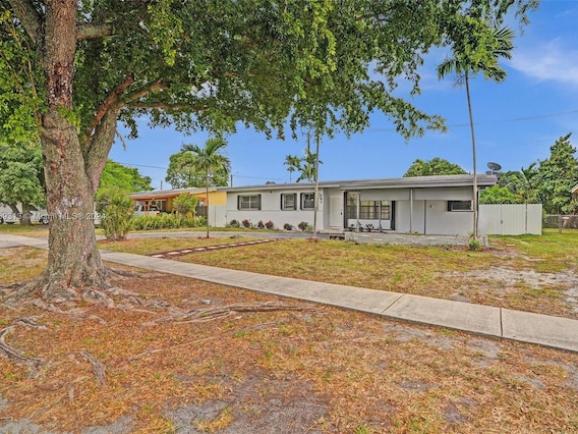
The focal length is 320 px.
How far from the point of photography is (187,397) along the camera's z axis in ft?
9.04

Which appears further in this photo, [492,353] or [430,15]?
[430,15]

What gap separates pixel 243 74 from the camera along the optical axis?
19.7 feet

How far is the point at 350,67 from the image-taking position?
5311 mm

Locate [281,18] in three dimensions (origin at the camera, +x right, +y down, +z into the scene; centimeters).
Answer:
(-10, -281, 457)

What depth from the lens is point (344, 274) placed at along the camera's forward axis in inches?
309

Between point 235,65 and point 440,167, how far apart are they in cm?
3651

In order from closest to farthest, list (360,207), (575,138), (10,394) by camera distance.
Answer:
(10,394)
(360,207)
(575,138)

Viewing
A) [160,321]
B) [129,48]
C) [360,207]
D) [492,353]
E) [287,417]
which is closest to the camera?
[287,417]

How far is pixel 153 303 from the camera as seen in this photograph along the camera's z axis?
5.37m

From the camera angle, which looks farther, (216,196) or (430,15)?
(216,196)

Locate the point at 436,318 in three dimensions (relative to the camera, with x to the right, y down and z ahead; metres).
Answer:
(2.17, 1.49, 4.64)

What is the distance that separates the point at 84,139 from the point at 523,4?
8136 mm

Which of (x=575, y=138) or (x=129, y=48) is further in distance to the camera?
(x=575, y=138)

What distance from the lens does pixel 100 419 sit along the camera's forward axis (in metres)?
2.50

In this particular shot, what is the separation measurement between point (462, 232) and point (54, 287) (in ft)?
55.1

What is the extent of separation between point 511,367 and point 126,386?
3.74m

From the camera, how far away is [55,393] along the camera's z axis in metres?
2.88

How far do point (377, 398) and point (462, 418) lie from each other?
2.10ft

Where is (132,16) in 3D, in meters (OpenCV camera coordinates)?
(-2.67, -3.43, 5.62)

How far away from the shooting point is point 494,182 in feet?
44.7

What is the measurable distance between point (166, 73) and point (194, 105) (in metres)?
1.08

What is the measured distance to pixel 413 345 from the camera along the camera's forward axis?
3742 millimetres
